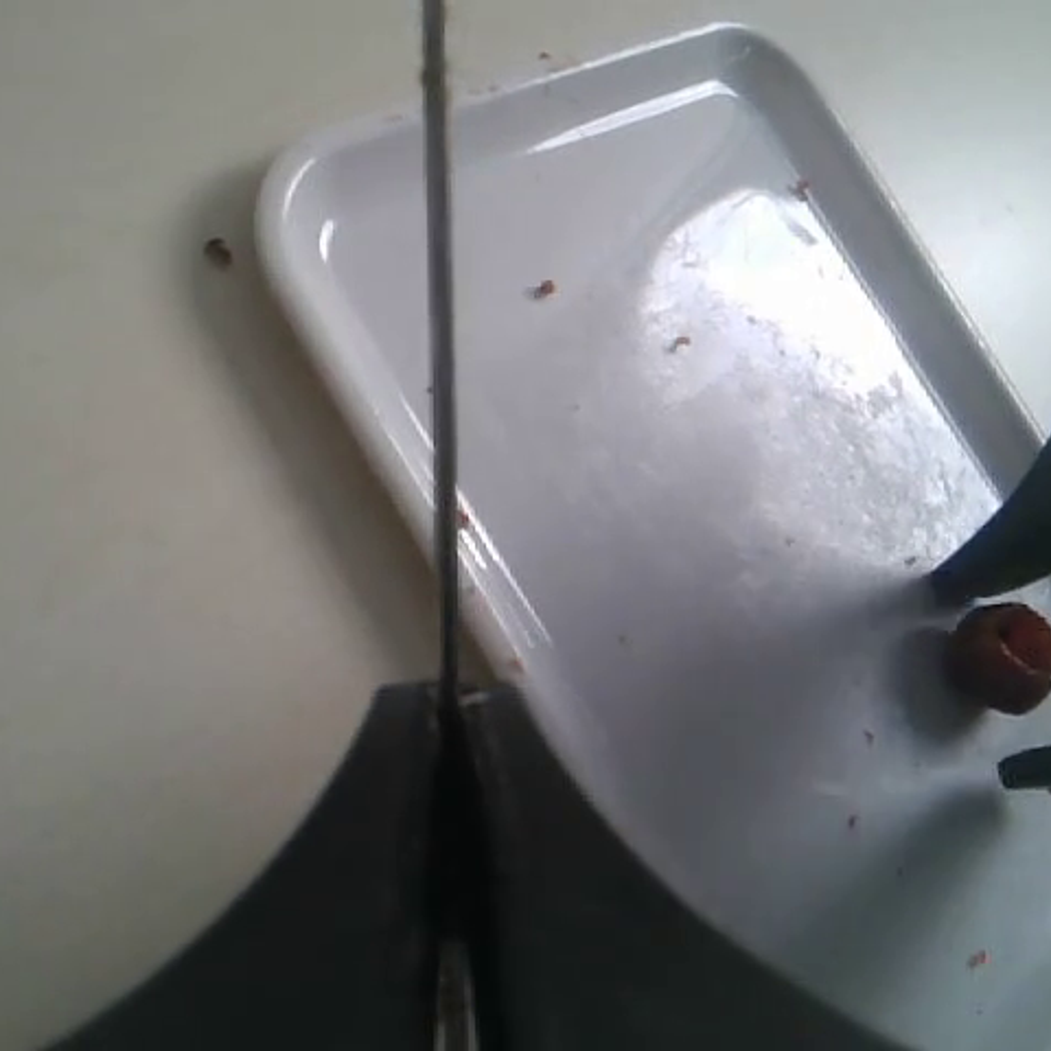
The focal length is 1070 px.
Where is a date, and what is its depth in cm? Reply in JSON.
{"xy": [1008, 655], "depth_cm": 26.0}
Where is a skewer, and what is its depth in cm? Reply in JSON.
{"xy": [441, 349], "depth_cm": 23.4}
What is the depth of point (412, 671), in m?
0.21
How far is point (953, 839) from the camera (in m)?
0.26
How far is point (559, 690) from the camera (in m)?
0.22
